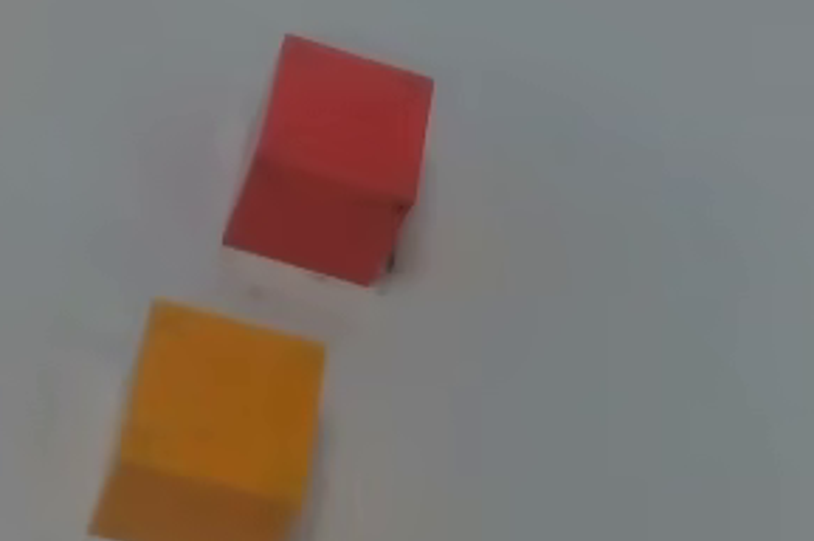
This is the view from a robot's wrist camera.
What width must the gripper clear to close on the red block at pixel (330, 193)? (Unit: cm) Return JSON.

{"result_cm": 4.0}

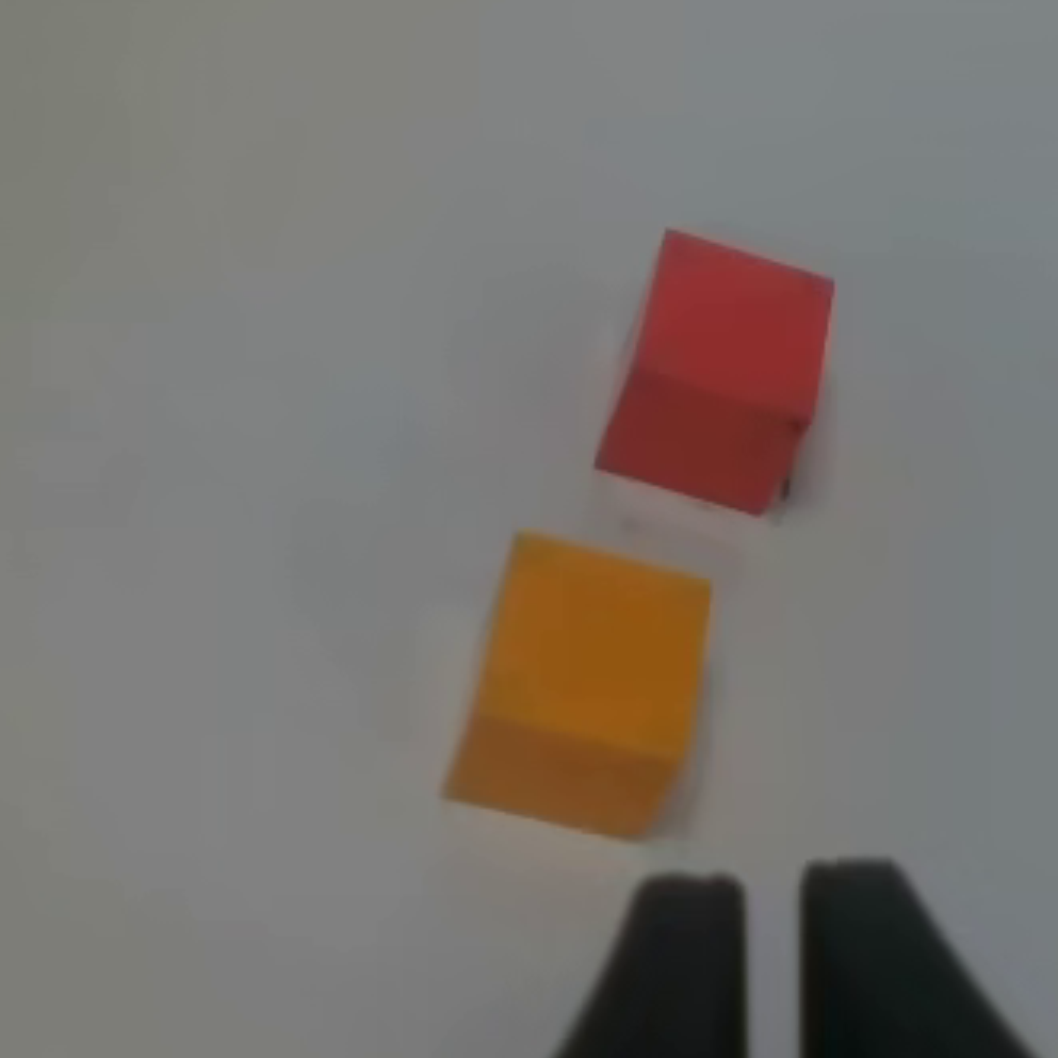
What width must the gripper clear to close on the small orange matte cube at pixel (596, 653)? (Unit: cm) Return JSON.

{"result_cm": 4.0}

